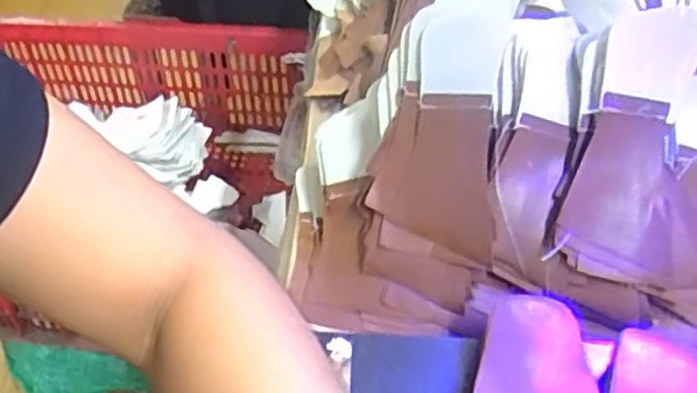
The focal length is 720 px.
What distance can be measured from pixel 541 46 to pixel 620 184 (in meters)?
0.099

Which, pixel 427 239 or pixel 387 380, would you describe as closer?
pixel 387 380

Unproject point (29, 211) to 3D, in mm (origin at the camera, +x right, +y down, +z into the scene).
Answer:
(-115, 5, 248)

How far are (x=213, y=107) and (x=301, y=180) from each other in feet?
1.901

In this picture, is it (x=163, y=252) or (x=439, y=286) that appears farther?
(x=439, y=286)

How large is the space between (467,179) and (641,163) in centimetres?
9.9

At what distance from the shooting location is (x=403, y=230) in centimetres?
44.5

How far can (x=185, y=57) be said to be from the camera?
0.999 meters

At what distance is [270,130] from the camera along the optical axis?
1.077m

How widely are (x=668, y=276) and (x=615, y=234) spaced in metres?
0.036

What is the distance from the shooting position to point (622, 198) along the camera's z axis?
42.5 cm

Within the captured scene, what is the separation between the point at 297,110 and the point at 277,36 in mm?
279

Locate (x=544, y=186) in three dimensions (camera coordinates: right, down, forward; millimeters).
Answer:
(113, -6, 429)

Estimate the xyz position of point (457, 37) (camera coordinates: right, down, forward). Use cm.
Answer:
(6.8, -10.1, 46.3)

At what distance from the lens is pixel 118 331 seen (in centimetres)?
28.8

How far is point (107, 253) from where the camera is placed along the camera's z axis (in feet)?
0.870

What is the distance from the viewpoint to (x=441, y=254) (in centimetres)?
43.9

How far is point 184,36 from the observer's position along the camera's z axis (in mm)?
981

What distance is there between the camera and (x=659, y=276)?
1.370 ft

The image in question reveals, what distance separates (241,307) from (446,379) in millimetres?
159

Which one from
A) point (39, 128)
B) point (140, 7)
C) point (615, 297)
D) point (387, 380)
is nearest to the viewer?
point (39, 128)

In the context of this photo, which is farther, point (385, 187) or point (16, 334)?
point (16, 334)

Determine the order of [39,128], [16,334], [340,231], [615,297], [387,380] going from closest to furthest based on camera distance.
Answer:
1. [39,128]
2. [387,380]
3. [615,297]
4. [340,231]
5. [16,334]
